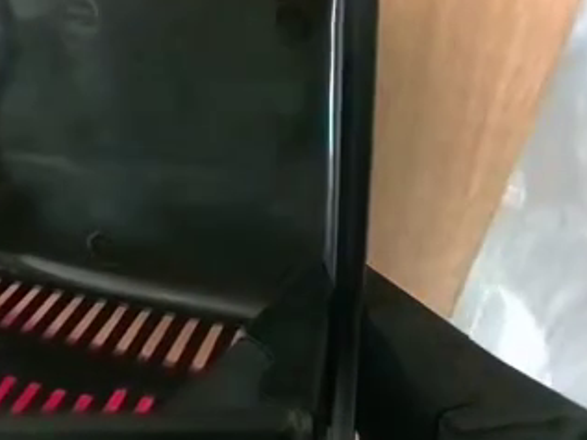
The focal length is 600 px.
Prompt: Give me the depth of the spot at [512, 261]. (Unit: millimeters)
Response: 190 millimeters

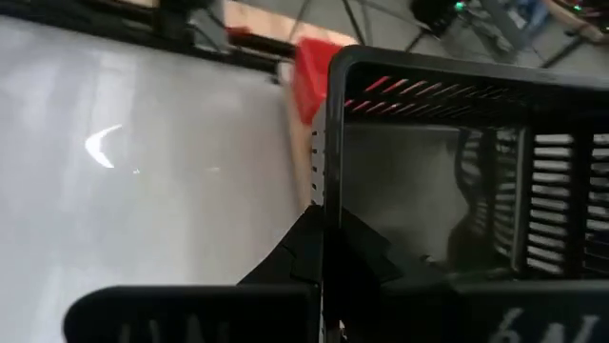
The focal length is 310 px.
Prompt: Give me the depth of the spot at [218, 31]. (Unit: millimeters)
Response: 467 millimeters

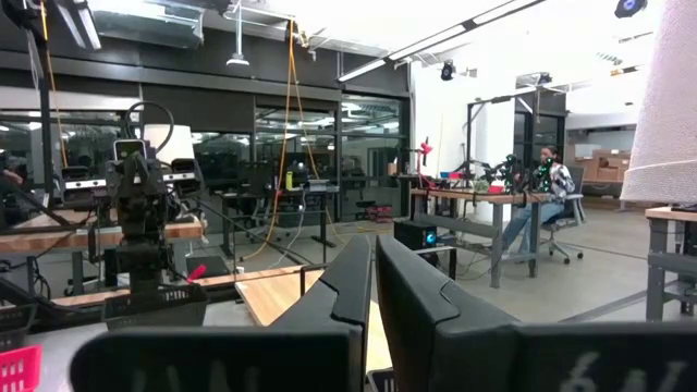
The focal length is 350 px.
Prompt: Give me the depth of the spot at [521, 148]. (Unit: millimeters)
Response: 4896 millimeters

